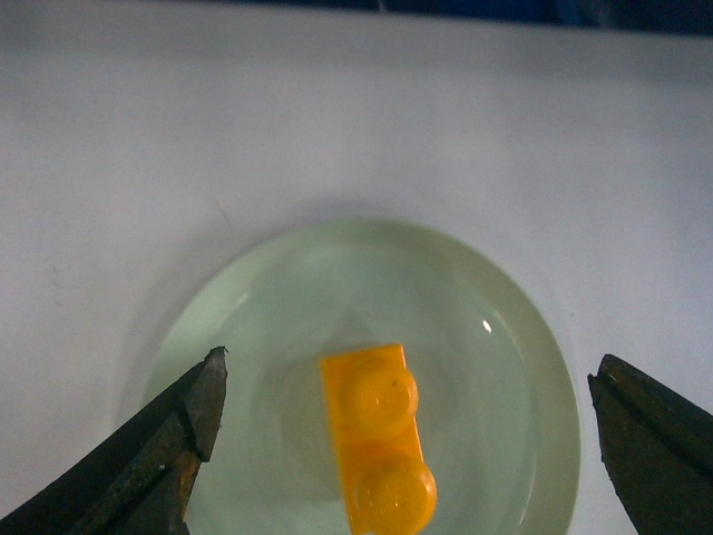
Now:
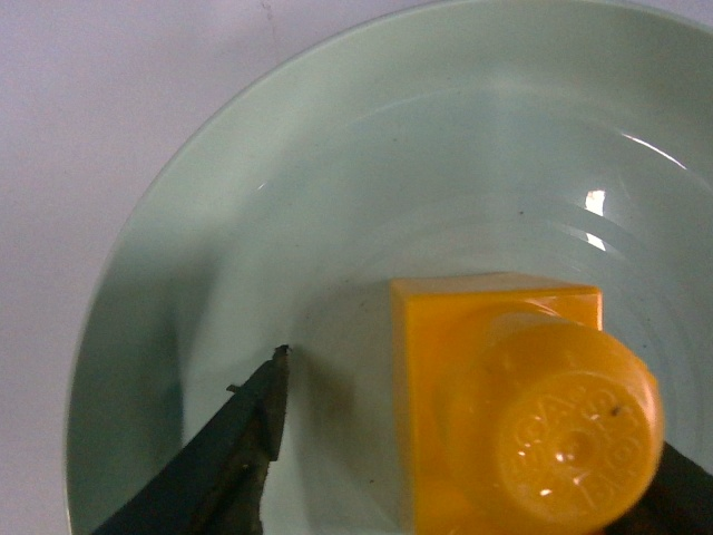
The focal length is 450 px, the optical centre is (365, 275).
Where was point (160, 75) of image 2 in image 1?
[169, 256]
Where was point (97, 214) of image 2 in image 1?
[131, 336]
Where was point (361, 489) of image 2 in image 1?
[302, 476]
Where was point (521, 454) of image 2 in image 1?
[364, 401]
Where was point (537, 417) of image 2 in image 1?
[368, 388]
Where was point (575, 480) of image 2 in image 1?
[386, 410]
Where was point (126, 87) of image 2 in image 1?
[148, 264]
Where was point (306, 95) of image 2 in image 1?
[255, 265]
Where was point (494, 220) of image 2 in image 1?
[356, 316]
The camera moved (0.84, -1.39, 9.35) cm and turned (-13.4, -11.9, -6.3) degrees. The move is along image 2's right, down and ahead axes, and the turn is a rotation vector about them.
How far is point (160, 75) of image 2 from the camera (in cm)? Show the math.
Same point in image 1: (169, 256)
Lens distortion: small
With the camera's turn undone = (169, 256) rotated by (13.4, 11.9, 6.3) degrees = (276, 136)
Shift in x = 276 - 160 = 116 px
Pixels from centre = 276 - 365 = -89 px
Depth = (focal length · move right - pixels from centre · move ahead) / shift = (450 · 0.84 - (-89) · 9.35) / 116 = (378 - (-832.15)) / 116 = 1210.15 / 116 = 10.4 cm
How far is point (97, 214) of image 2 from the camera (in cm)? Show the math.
Same point in image 1: (131, 336)
Lens distortion: small
With the camera's turn undone = (131, 336) rotated by (13.4, 11.9, 6.3) degrees = (240, 210)
Shift in x = 240 - 97 = 143 px
Pixels from centre = 240 - 365 = -125 px
Depth = (focal length · move right - pixels from centre · move ahead) / shift = (450 · 0.84 - (-125) · 9.35) / 143 = (378 - (-1168.75)) / 143 = 1546.75 / 143 = 10.8 cm
